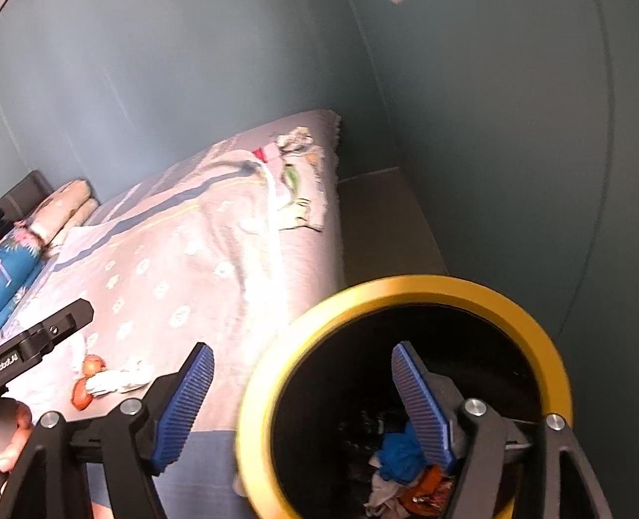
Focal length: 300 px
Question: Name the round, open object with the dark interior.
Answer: A bin

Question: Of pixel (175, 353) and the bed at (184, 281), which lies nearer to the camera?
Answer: Pixel (175, 353).

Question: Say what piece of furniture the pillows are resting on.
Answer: The bed

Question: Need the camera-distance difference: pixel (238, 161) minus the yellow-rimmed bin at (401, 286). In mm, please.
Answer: 561 mm.

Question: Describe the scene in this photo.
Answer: A gripper with two dark jaws and blue ribbed pads is in a room with blue-green walls. A bed with a pale pink patterned cover has pillows, crumpled fabric and a few small reddish-brown items on it. In front of it is an open, dark-lined bin with a yellow rim and some crumpled items inside.

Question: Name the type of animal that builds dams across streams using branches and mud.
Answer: The beaver

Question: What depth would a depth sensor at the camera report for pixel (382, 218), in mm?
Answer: 1367 mm.

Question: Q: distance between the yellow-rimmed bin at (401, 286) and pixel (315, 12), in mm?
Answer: 1556 mm.

